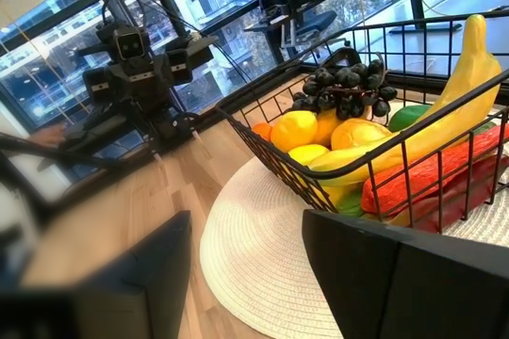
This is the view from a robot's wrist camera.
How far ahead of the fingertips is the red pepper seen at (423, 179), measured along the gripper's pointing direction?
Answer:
13.0cm
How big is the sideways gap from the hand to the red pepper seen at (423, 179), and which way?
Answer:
Right 15.2cm
